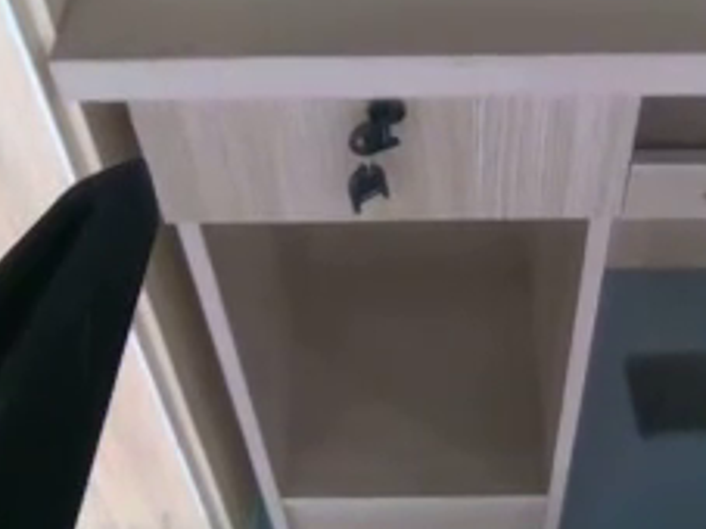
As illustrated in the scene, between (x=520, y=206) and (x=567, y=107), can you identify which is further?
(x=520, y=206)

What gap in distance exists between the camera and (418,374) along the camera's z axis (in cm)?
100.6

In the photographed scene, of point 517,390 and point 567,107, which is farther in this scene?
point 517,390

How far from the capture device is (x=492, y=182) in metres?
0.59

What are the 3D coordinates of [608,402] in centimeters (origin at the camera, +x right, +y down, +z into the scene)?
(27.6, 14.9, 108.2)

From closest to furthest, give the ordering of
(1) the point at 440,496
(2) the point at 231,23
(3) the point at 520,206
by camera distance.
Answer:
(2) the point at 231,23 < (3) the point at 520,206 < (1) the point at 440,496

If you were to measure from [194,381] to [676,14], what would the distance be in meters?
0.44

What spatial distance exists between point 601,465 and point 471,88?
63.8cm

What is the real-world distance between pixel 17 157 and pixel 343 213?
0.18 meters

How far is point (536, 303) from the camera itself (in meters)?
0.94

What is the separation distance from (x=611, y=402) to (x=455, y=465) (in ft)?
0.74

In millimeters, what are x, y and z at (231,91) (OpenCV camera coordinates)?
(-60, -87, 522)

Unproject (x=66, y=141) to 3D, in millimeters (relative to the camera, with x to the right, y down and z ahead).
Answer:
(-149, -65, 555)

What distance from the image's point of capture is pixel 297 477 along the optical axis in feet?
3.13

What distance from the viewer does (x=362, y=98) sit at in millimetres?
520

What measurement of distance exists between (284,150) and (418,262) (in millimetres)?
528

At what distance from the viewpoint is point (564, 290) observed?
75.2cm

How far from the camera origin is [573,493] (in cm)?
102.8

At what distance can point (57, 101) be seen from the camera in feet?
1.76

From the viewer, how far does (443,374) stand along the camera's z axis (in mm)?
1004

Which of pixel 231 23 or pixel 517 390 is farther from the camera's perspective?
pixel 517 390

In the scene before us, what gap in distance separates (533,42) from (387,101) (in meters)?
0.08

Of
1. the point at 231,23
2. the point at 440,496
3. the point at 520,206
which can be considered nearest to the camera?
the point at 231,23
